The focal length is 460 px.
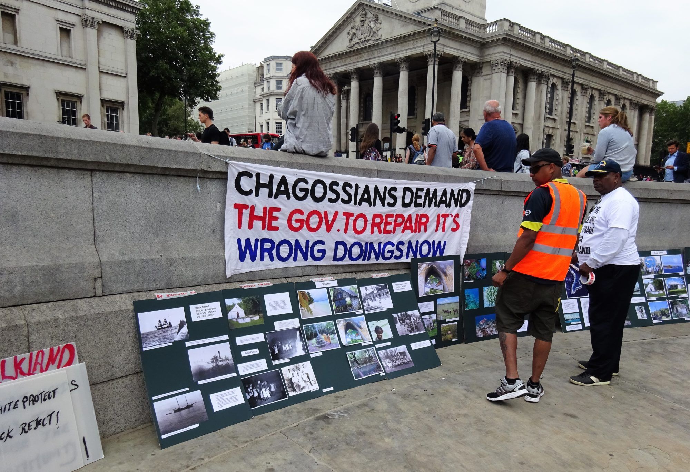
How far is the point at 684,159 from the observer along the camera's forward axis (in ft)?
31.9

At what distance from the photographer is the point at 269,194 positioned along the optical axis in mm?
4098

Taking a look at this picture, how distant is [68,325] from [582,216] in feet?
13.7

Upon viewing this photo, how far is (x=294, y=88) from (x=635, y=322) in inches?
224

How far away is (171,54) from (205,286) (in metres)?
41.4

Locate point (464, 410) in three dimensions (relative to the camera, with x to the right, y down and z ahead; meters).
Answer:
(0.97, 1.42, 3.72)

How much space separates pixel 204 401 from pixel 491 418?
7.27 ft

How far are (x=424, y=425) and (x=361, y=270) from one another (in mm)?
1924

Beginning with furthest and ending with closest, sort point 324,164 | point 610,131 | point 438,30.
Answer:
1. point 438,30
2. point 610,131
3. point 324,164

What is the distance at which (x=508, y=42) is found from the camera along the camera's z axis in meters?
50.6

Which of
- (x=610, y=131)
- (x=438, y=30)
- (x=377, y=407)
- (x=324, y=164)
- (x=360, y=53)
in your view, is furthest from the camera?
(x=360, y=53)

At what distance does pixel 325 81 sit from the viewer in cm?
464

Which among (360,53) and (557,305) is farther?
(360,53)

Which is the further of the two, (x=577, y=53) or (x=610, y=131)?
(x=577, y=53)

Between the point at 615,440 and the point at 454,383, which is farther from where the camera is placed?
the point at 454,383

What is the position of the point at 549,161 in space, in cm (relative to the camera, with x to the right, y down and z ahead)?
(175, -64, 393)

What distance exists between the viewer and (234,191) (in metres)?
3.92

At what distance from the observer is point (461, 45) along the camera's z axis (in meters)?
51.1

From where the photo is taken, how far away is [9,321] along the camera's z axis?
2.81 meters

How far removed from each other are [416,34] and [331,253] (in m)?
51.7

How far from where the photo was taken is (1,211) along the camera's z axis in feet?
9.37

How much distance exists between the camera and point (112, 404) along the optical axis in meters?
3.21

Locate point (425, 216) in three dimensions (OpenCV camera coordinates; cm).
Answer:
(95, -23, 537)
